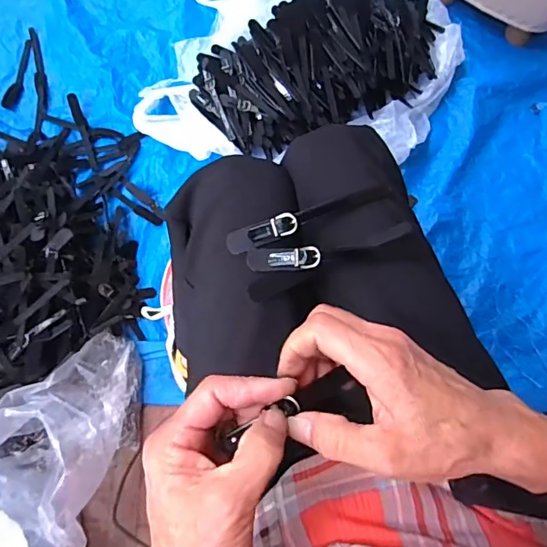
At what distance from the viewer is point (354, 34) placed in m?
0.731

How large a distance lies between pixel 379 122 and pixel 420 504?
589 millimetres

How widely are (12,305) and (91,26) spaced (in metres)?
0.532

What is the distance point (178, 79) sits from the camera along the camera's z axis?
874 millimetres

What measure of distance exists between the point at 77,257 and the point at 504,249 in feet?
2.267

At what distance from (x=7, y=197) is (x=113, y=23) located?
39.4 centimetres

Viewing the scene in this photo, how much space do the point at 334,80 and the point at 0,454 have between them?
0.759 metres

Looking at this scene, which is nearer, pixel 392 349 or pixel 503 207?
pixel 392 349

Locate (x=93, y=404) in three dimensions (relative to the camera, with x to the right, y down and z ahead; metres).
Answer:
(-0.262, 0.186, 0.760)

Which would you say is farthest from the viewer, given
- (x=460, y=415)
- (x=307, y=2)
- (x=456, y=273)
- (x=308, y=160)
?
(x=456, y=273)

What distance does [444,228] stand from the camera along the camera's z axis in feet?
2.658

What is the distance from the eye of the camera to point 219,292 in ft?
1.316

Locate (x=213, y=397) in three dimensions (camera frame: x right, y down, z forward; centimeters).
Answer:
(-3.0, 6.3, 26.8)

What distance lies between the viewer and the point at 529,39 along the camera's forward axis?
86.7 centimetres

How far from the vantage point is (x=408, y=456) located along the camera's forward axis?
240 mm

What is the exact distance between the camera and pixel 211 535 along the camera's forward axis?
23.8cm

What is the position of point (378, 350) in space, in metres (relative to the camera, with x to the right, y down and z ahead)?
(0.054, 0.037, 0.247)

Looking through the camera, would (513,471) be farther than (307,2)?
No

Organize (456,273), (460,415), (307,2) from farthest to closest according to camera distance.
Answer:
(456,273) → (307,2) → (460,415)

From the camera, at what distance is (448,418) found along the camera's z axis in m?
0.245

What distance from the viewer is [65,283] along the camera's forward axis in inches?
29.52

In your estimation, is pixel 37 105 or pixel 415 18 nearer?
pixel 415 18

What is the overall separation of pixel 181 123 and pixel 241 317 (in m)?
0.558
